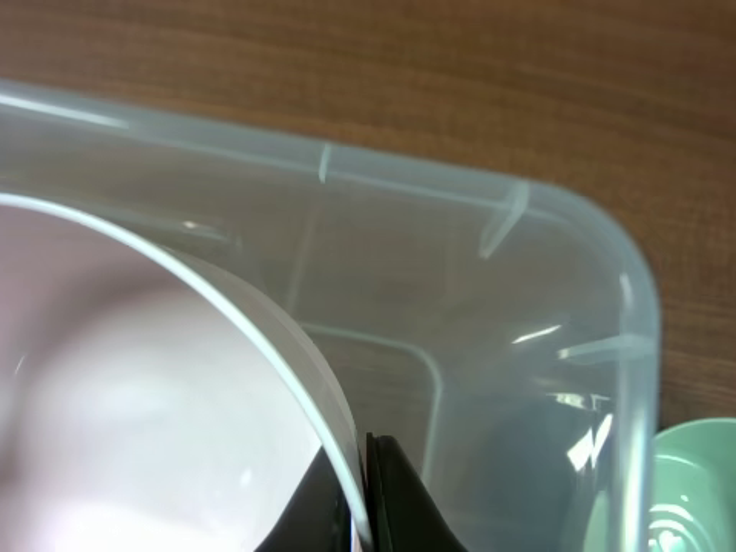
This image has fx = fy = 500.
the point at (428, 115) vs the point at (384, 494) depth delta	7.9 inches.
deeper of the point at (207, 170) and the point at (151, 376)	The point at (207, 170).
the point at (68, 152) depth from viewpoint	9.7 inches.
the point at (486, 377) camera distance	9.0 inches.
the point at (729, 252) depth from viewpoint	10.1 inches.
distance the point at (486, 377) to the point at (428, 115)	5.5 inches.
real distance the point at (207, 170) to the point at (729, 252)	10.7 inches.
